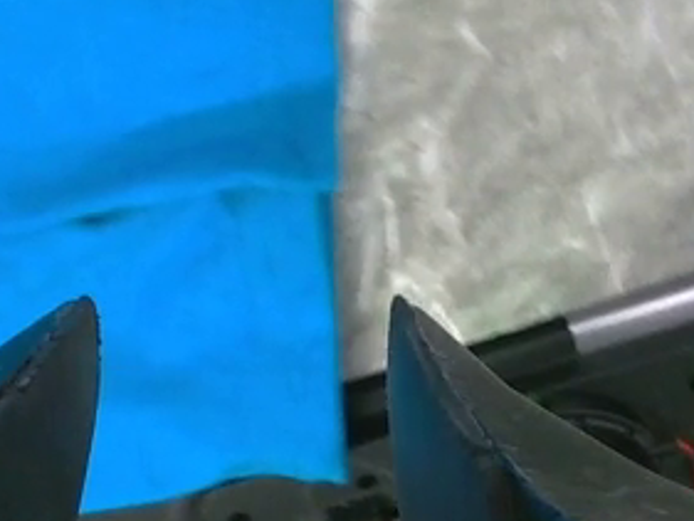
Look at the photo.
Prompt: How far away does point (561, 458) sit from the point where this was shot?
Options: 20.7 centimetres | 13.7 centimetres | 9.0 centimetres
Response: 9.0 centimetres

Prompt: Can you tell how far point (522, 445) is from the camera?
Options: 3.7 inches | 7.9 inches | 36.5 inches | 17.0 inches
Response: 3.7 inches

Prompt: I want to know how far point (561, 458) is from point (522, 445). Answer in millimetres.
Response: 4 millimetres.

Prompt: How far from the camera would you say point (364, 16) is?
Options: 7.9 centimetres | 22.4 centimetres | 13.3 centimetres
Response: 22.4 centimetres

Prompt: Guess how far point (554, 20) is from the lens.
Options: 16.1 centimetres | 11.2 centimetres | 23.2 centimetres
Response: 23.2 centimetres

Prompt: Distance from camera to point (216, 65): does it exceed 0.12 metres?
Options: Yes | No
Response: Yes

